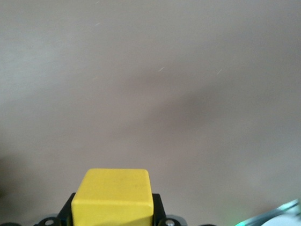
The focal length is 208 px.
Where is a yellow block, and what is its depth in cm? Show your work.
Pixel: (112, 206)
Opposite edges: (72, 213), (153, 213)
Span in pixels = 153 - 72 = 81 px
Actual span: about 4.9 cm
Depth = focal length * actual span / span in pixels = 208 * 4.9 / 81 = 12.6 cm
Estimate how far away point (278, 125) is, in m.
0.48
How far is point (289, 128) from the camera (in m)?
0.49
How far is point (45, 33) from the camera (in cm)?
37.2
